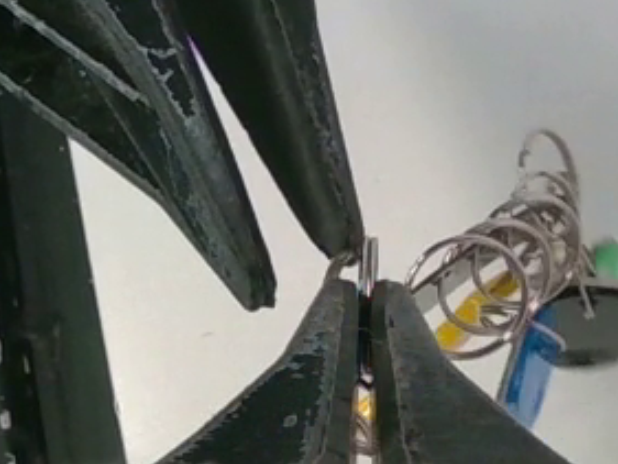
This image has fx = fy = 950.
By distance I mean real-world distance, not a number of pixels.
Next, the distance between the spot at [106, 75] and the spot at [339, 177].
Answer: Best guess: 1.7 inches.
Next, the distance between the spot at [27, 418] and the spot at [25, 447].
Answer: Best guess: 0.4 inches.
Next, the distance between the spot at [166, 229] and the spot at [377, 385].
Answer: Best guess: 11.6 inches.
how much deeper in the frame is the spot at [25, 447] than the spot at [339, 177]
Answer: Something like 8.2 inches.
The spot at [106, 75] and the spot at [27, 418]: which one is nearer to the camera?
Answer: The spot at [106, 75] is closer to the camera.
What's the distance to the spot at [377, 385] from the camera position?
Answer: Looks like 4.2 inches.
